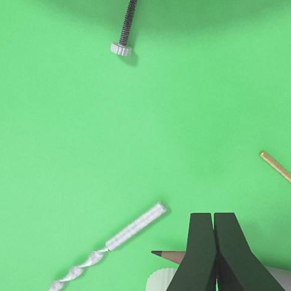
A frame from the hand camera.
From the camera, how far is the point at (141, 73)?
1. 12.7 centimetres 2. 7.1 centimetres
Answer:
1
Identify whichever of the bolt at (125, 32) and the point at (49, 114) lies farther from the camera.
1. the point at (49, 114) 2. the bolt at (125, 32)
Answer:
1
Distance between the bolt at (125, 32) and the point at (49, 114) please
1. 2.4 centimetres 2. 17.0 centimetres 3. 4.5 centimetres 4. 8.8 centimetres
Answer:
3
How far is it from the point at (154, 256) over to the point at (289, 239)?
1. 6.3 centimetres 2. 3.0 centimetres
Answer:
1
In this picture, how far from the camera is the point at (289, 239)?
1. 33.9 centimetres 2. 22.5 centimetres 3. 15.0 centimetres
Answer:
3
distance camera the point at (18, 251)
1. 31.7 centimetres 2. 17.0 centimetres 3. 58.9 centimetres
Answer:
2
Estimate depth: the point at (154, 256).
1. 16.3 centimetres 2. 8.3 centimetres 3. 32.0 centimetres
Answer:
1
